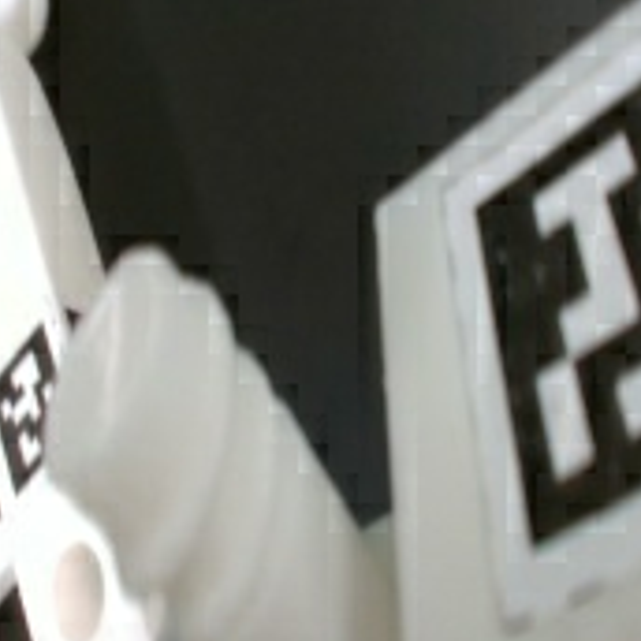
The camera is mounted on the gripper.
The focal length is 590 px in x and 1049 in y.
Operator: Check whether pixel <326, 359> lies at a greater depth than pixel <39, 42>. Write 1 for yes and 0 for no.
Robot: 0
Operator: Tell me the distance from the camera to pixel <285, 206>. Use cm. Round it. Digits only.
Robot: 19
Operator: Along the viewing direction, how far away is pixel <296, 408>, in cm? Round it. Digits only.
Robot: 18
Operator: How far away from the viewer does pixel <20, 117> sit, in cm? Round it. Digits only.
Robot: 19
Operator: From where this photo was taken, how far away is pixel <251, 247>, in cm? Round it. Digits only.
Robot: 19
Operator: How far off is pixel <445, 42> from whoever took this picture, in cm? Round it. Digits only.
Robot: 18
